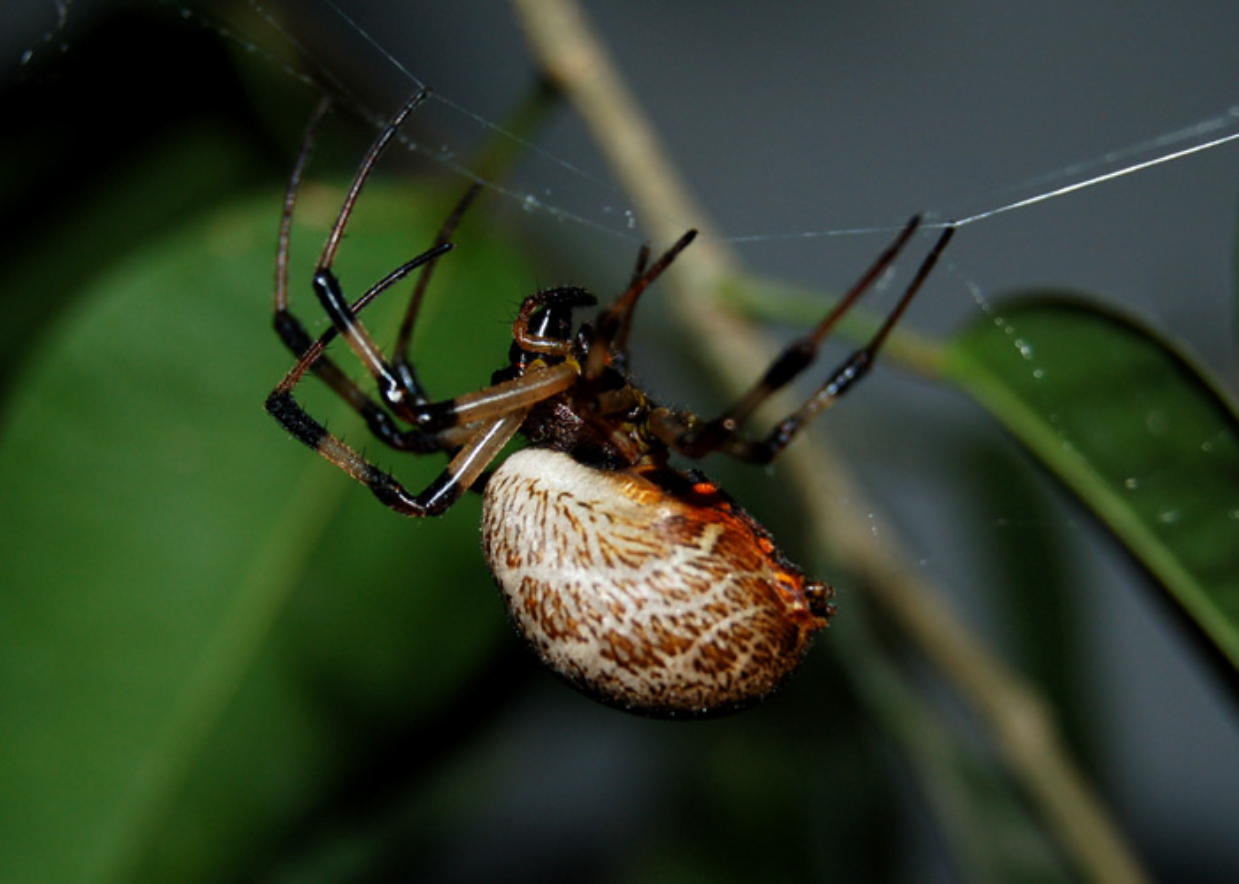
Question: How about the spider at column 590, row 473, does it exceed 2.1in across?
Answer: no

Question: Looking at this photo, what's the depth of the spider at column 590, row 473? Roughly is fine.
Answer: roughly 7cm

